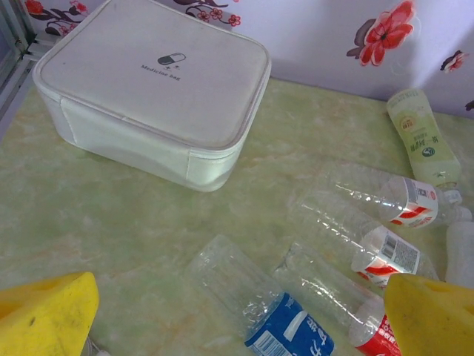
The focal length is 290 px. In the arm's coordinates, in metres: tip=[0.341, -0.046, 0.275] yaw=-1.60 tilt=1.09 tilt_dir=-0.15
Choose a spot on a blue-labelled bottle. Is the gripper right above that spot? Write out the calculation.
Blue-labelled bottle: at (274, 304)
Where the gripper would land: (185, 332)
Offset right in the picture: about 0.084 m
Offset up in the picture: about 0.025 m
Picture right, in the arm's axes = (cos(yaw), sin(yaw)) = (cos(-1.60), sin(-1.60)) = (-0.029, -1.000)
Picture up, in the arm's axes = (-sin(yaw), cos(yaw)) = (1.000, -0.029)
Move = offset right * picture right + offset up * picture up = 0.084 * (-0.029, -1.000) + 0.025 * (1.000, -0.029) = (0.023, -0.085) m
Goal = tip + move = (0.341, -0.046) + (0.023, -0.085) = (0.364, -0.131) m
Length of the move = sqrt(0.023^2 + (-0.085)^2) = 0.088 m
Lined up (within 0.02 m)? 0.088 >= 0.02, so no
